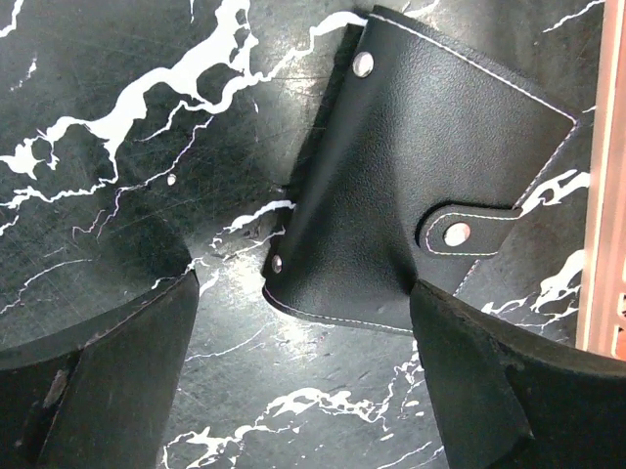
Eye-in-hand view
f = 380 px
Estimate how far from the lens pixel (128, 154) is. Report lengths in cm. A rough figure will do. Just the number.
12
what is distance of pixel (127, 183) to the camera
Report lengths in cm. A rough figure will do. Just the number.
13
Along the viewing direction, how far away is pixel (73, 393) in cm? A rough figure will do. Just the number.
7
